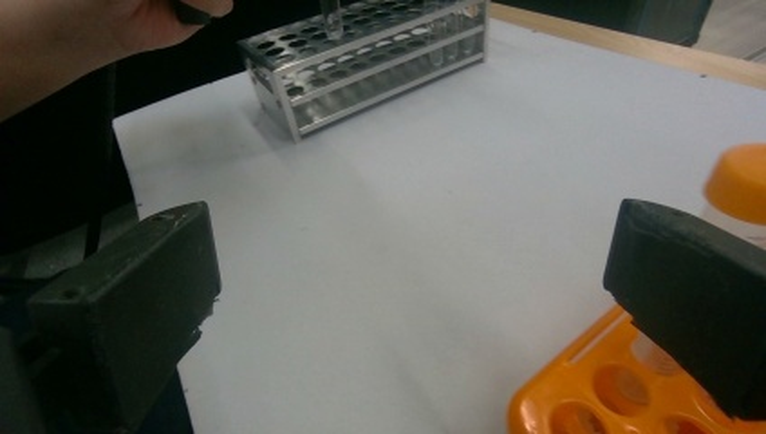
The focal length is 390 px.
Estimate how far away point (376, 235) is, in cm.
27.4
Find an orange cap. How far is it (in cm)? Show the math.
Location: (736, 188)
Edge pixels: (735, 147), (735, 216)
Size in the image = 216 - 147 = 69 px
Actual size ≈ 1.8 cm
Distance from the camera = focal length × actual size / size in the image = 390 × 1.8 / 69 = 10.2 cm
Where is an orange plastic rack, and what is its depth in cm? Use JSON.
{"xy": [597, 393], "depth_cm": 13.8}
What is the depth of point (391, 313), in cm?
22.8
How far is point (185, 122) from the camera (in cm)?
44.2
